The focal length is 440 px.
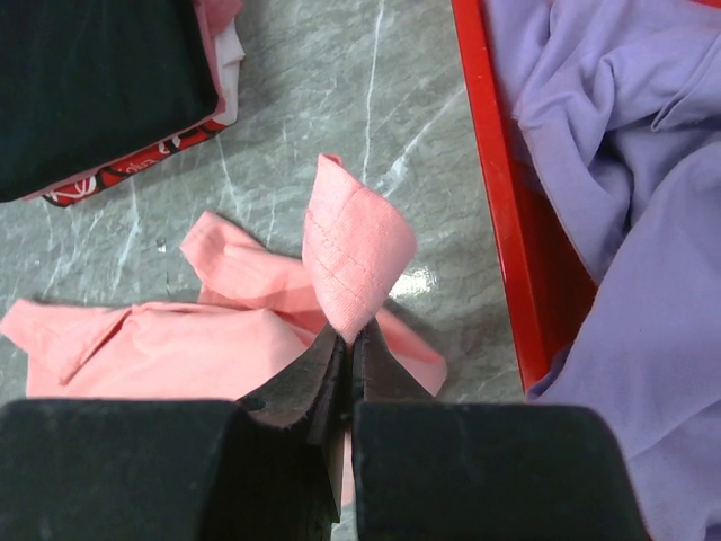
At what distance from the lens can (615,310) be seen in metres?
0.181

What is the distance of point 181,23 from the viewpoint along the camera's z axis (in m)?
0.315

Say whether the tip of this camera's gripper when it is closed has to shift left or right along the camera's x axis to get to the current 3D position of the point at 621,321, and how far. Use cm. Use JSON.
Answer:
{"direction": "right", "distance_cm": 10.8}

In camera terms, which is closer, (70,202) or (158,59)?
(158,59)

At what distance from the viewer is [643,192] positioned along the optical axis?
21.8 cm

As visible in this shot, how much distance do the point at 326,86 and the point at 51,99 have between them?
21.5 cm

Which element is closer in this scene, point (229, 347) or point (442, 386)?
point (442, 386)

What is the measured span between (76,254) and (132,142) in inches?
7.05

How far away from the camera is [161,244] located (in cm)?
40.8

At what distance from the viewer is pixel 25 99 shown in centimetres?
35.4

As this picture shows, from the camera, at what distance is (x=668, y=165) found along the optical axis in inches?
8.77

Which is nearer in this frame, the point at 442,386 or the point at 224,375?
the point at 442,386

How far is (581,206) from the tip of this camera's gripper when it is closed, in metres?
0.130

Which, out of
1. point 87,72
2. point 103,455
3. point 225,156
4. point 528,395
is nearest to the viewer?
point 103,455

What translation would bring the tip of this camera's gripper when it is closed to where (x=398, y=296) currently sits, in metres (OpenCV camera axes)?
(0.026, 0.002, 0.173)

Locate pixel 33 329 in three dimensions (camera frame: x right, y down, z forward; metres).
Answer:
(-0.344, 0.063, 0.449)

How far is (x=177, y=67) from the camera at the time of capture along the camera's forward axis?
12.26 inches

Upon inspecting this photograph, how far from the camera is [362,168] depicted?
340mm

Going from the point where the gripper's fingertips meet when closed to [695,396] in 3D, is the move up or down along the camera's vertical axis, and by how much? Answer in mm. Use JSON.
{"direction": "down", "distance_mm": 30}

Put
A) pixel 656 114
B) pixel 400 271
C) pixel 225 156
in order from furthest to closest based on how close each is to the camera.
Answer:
1. pixel 225 156
2. pixel 656 114
3. pixel 400 271

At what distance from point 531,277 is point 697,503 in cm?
10.7

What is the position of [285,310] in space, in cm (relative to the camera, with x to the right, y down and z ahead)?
(-6.5, 3.3, 34.6)

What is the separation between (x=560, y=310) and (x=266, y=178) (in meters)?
0.248

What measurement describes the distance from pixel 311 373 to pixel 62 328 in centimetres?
45.4

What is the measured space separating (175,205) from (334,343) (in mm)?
347

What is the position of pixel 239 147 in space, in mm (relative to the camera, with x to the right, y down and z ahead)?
(-113, -105, 384)

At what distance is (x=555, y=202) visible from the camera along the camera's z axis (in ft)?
0.708
